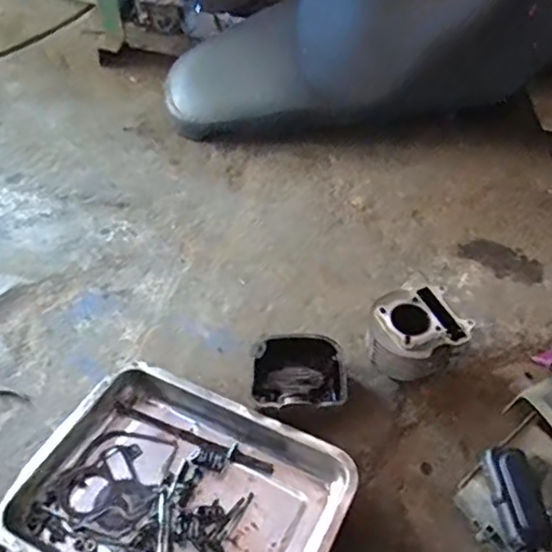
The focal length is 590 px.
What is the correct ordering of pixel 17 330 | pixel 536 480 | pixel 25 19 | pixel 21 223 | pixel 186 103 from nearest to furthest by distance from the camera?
pixel 536 480
pixel 17 330
pixel 21 223
pixel 186 103
pixel 25 19

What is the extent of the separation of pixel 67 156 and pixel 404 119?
0.682m

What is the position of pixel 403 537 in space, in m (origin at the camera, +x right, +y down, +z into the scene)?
(0.148, 0.305, 0.687)

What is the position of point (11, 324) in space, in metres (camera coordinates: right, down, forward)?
(-0.398, 0.074, 0.903)

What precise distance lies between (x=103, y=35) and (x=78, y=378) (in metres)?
0.850

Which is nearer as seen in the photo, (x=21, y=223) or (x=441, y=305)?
(x=441, y=305)

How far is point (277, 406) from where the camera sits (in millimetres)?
734

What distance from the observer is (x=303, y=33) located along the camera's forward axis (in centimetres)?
119.8

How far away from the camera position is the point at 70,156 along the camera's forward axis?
114.0 centimetres

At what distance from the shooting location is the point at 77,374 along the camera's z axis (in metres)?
0.850

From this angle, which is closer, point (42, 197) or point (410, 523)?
point (410, 523)

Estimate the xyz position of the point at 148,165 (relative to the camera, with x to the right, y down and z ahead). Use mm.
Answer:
(-244, -213, 1143)

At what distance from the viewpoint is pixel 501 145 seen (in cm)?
112.3

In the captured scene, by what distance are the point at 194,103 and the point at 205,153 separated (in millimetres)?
96

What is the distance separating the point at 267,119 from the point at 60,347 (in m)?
0.594

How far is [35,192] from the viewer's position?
1.073 m

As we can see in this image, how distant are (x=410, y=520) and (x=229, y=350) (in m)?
0.329

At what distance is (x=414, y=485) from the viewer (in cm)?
72.6

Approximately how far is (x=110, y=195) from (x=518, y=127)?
2.633 ft

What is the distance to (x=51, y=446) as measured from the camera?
725 millimetres

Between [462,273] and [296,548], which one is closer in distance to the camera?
[296,548]

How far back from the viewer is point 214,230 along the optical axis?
3.332ft

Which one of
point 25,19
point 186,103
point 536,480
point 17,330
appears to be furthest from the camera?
point 25,19
